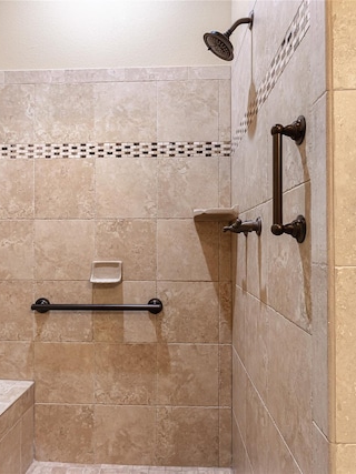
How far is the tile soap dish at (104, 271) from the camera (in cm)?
200.2
